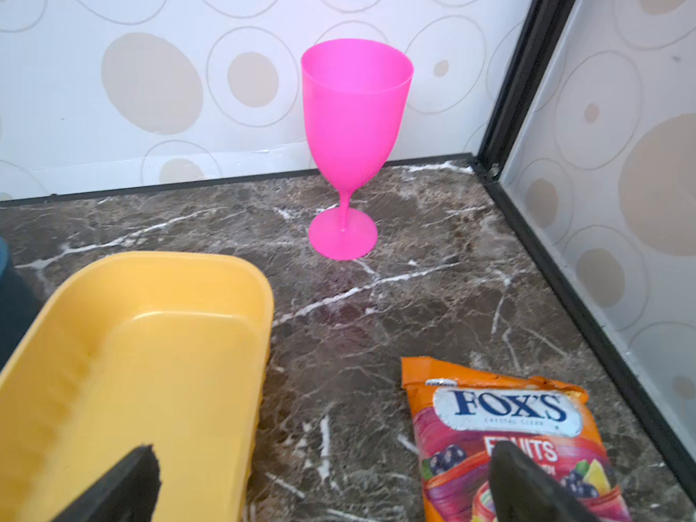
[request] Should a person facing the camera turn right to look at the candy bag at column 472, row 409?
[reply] No.
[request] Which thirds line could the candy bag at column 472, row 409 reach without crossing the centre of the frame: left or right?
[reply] Right.
